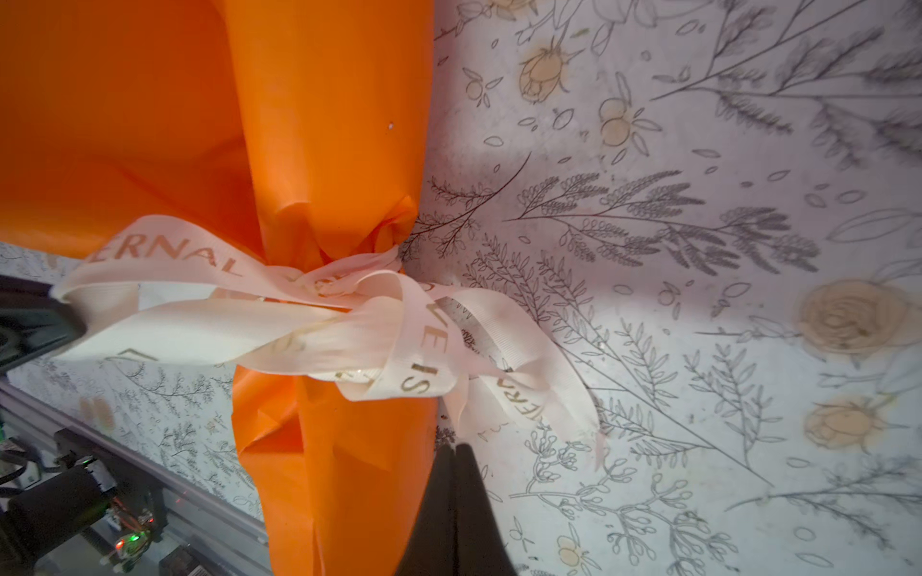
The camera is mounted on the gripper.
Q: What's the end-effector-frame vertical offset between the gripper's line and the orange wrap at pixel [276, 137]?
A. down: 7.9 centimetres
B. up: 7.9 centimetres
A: B.
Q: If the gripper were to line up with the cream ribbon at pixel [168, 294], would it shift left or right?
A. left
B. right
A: A.
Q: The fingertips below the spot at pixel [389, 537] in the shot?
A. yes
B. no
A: B.
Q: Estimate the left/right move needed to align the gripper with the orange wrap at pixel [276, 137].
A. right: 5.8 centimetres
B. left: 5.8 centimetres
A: B.
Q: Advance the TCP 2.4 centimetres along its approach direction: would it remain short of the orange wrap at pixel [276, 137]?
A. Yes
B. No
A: A.
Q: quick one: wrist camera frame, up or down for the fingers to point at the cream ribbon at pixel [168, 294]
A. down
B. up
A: B.
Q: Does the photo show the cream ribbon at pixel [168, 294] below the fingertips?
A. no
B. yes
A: A.
